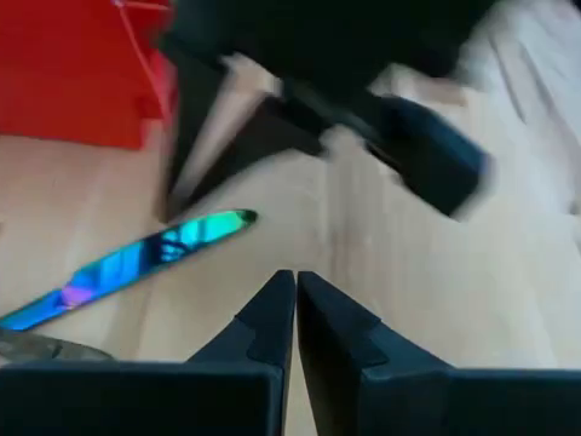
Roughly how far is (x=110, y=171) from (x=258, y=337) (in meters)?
0.207

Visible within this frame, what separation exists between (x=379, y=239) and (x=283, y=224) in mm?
60

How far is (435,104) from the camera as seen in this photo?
13.17 inches

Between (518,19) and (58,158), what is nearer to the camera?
(58,158)

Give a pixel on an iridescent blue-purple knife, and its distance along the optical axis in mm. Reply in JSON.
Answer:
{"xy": [130, 269], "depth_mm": 199}

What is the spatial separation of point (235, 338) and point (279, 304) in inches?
0.66

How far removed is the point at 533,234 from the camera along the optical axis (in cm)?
27.2

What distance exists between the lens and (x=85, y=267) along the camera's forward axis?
0.646 ft

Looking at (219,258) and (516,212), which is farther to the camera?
(516,212)

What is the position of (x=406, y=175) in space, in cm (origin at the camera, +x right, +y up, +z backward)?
(4.2, 1.6, -14.8)

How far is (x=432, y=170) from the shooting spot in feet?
0.482

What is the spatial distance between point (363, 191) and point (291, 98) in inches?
5.22

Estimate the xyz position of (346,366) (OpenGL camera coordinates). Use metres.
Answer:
(0.009, -0.024, -0.063)

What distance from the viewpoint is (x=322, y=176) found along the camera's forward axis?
26.7cm

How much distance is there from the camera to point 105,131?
0.779 ft

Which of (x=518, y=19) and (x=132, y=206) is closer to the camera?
(x=132, y=206)

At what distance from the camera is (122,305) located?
0.630 feet

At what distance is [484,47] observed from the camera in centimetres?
40.3
